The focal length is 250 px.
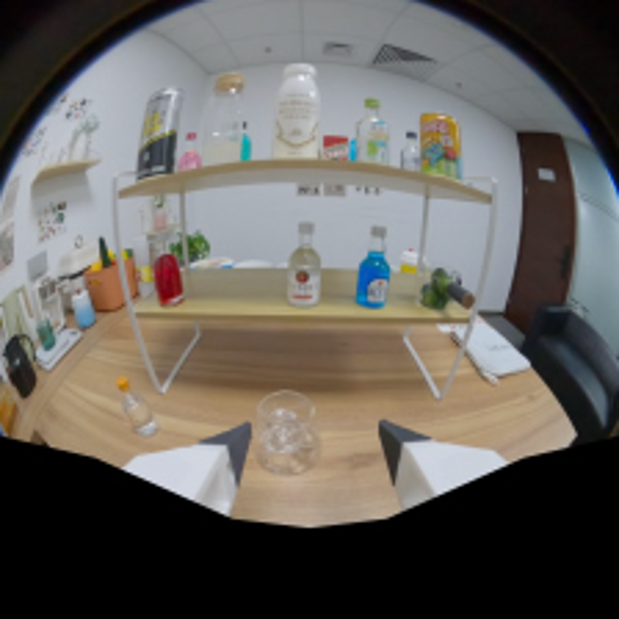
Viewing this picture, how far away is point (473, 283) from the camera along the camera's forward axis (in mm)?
2201

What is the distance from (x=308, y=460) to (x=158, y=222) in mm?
1545

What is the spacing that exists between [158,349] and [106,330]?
256 millimetres

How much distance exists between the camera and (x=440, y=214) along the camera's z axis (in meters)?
1.896

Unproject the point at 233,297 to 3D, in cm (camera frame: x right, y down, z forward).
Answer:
(-10.5, -1.9, 32.1)

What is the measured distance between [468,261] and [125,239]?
290.7 centimetres

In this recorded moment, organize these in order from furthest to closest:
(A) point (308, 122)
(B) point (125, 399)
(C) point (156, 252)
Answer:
(C) point (156, 252) → (B) point (125, 399) → (A) point (308, 122)

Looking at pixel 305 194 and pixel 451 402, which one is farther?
pixel 305 194

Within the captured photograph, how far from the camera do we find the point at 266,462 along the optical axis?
0.239m

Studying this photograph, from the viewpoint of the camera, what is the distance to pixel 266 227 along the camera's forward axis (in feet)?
6.466

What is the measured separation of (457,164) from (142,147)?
0.381 meters

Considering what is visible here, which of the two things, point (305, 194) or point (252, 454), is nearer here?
point (252, 454)

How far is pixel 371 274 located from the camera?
0.278 m

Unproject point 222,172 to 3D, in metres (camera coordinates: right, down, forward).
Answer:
(-0.089, -0.141, 0.205)

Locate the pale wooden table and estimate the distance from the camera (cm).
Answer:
[346, 371], 42.9 cm

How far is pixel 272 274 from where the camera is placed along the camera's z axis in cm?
41.1

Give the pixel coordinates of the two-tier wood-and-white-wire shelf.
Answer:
(305, 310)

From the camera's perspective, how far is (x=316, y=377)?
415 millimetres

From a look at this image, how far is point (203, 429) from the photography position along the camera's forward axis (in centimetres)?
29.2
